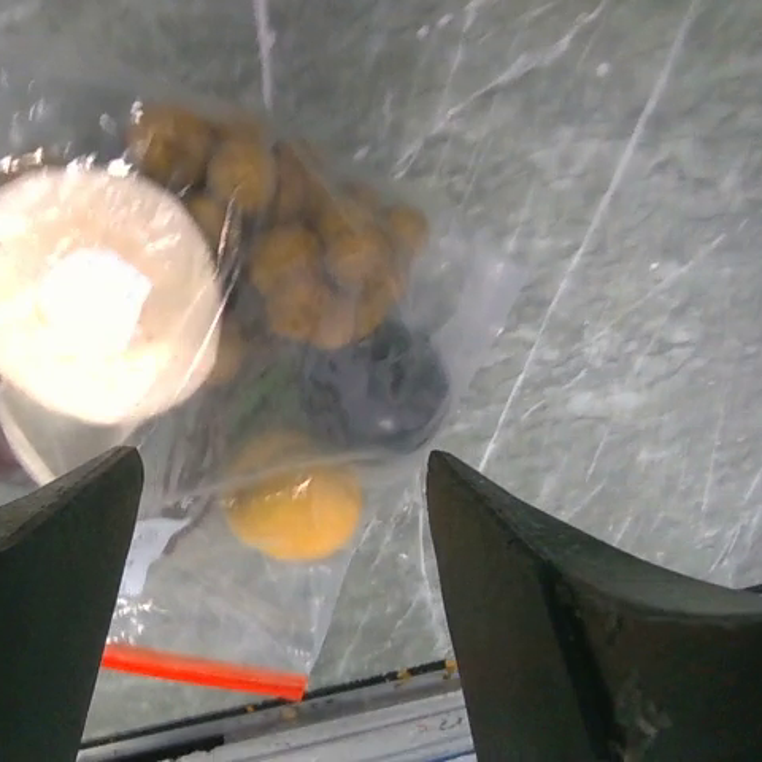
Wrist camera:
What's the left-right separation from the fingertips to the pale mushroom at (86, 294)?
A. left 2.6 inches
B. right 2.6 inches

A

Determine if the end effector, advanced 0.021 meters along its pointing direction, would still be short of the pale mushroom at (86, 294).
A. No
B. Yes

B

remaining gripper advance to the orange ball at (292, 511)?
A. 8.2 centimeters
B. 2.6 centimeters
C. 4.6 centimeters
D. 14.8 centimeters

C

